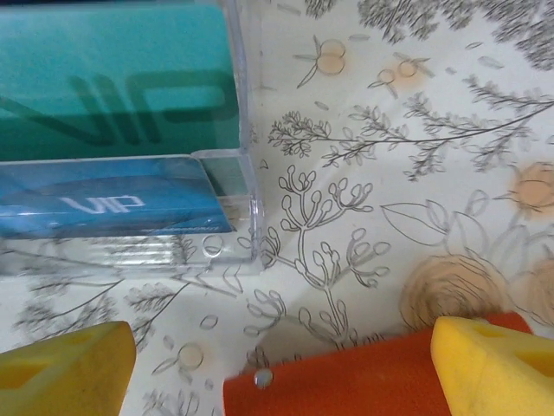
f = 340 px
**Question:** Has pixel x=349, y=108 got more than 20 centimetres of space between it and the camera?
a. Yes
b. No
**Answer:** b

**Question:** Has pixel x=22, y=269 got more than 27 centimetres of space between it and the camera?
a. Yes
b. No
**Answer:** b

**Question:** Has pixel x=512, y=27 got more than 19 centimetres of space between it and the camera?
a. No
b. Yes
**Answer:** a

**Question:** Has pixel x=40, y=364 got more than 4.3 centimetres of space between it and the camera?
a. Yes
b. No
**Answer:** a

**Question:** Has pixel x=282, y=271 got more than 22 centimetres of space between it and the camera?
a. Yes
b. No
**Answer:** b

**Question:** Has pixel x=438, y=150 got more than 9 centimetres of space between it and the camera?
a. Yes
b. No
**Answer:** a

